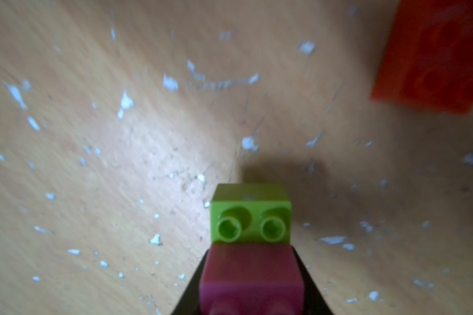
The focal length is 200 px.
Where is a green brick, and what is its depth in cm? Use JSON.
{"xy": [250, 208], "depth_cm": 7.7}
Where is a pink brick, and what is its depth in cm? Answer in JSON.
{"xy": [250, 282], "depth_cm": 6.2}
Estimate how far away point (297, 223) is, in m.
0.11
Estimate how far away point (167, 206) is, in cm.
11.4
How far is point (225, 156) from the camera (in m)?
0.11
